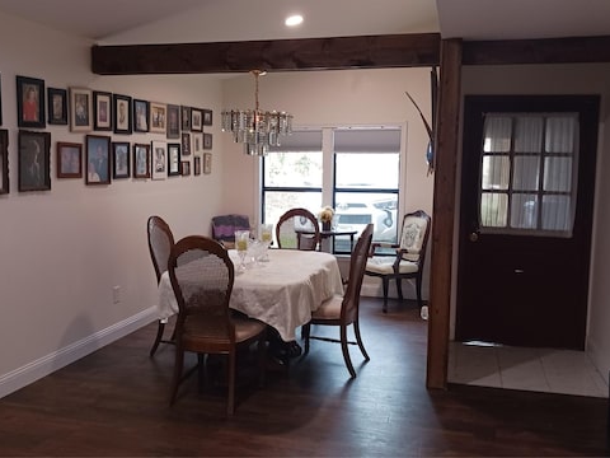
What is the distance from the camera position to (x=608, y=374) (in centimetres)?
439

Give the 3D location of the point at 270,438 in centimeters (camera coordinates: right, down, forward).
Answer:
(-18, 110, 341)

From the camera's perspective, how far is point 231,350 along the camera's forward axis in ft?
12.3

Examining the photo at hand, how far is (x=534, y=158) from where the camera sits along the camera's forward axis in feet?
16.6

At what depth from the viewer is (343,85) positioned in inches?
269

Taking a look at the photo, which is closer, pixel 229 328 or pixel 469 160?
pixel 229 328

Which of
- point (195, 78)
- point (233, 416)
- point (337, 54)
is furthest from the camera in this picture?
point (195, 78)

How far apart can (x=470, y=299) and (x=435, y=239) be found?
1394mm

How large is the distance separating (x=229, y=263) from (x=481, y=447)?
1.62 meters

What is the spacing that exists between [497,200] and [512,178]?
0.20m

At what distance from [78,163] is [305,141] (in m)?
3.05

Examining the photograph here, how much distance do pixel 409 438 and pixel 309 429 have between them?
53 cm

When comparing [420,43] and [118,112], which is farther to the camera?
[118,112]

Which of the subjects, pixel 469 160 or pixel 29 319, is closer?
pixel 29 319

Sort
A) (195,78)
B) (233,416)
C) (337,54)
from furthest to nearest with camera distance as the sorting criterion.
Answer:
(195,78) > (337,54) > (233,416)

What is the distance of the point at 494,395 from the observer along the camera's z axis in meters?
4.10

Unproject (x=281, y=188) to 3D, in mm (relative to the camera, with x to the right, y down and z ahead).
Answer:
(-267, -453, 7323)

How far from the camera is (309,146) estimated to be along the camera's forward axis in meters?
7.12

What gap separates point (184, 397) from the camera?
3.94 metres

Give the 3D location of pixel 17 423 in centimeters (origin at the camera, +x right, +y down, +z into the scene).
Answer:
(-160, 108, 354)

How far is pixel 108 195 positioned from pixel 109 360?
4.20ft

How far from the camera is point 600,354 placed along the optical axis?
15.2 ft

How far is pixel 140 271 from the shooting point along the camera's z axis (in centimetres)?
557
